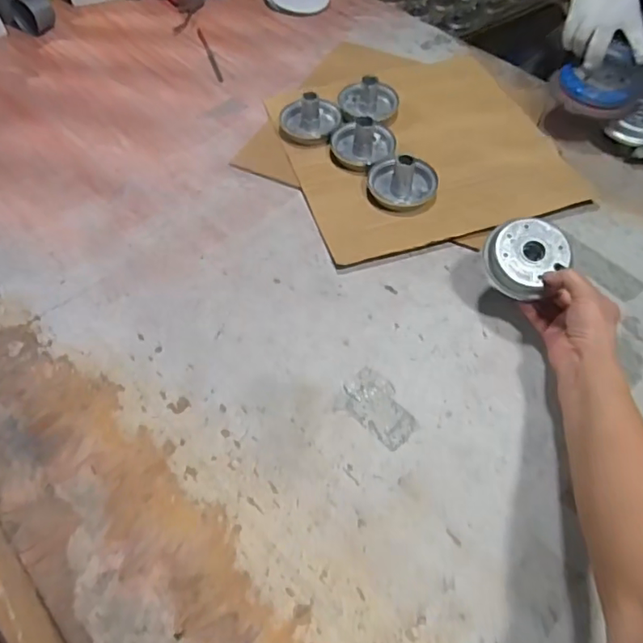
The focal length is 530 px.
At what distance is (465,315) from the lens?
0.631m

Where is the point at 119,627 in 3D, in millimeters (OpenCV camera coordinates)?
(-171, 257, 450)

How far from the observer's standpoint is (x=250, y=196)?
2.454 ft

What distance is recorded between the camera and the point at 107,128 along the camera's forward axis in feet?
2.747

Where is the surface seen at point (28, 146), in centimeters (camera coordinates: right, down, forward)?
(-45.7, -27.3, 80.5)

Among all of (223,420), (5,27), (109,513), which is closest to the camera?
(109,513)

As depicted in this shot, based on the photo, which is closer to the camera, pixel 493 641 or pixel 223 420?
pixel 493 641

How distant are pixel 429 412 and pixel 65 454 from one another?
0.374 m

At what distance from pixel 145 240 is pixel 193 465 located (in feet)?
1.045

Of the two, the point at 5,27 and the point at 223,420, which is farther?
the point at 5,27

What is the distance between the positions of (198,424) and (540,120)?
742 mm

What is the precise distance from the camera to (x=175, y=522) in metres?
0.495

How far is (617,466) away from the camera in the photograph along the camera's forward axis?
16.03 inches

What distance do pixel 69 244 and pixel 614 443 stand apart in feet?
2.123

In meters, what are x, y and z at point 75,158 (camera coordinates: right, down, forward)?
(-0.377, -0.251, 0.795)

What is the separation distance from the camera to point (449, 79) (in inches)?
34.02

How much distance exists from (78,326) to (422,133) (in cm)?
58.3

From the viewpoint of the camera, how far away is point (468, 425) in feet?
1.811

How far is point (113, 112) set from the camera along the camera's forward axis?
33.73 inches

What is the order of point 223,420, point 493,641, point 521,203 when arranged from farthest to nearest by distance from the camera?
point 521,203 → point 223,420 → point 493,641

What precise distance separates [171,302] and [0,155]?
16.25 inches

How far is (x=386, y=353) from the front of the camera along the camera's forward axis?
23.67 inches

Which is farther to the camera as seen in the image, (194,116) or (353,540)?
(194,116)
